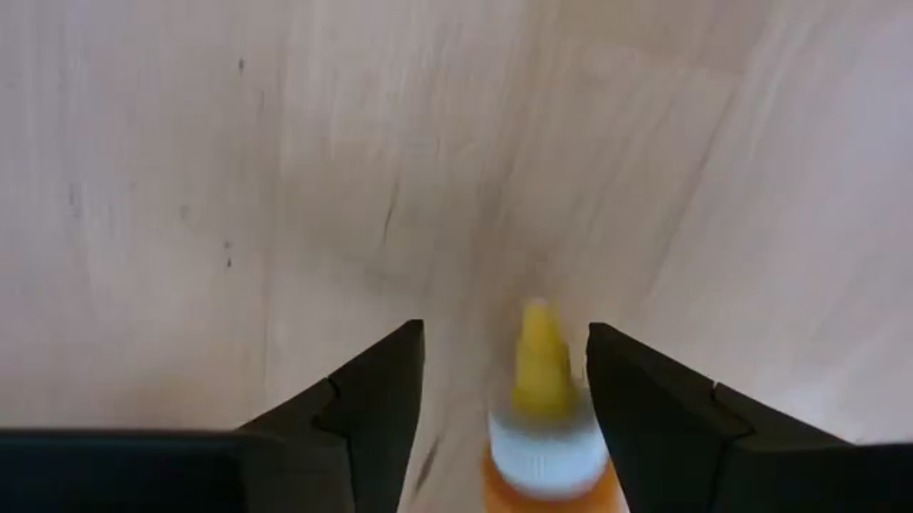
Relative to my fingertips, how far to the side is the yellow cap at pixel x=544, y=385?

Right 10 millimetres.

